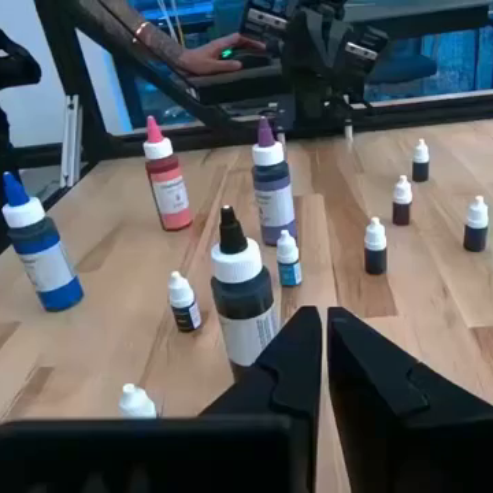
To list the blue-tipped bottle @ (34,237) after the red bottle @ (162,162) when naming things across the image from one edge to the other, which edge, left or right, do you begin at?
right

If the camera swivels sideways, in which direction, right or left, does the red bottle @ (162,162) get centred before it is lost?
left

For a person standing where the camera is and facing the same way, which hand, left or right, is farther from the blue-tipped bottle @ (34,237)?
right

